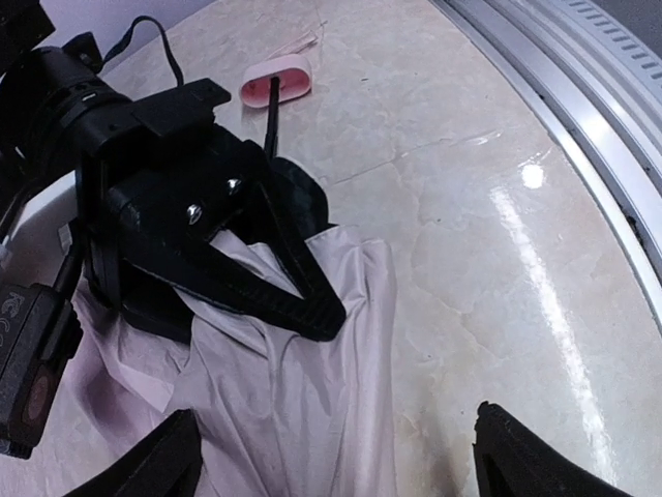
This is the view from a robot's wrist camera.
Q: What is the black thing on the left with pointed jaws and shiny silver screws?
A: A robotic gripper
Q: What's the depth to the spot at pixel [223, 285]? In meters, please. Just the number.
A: 0.108
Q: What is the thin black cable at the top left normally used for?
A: Carrying power or signals
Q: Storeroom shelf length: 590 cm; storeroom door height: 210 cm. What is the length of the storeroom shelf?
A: The storeroom shelf is 590 cm long.
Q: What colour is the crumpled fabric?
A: The fabric is pale pink.
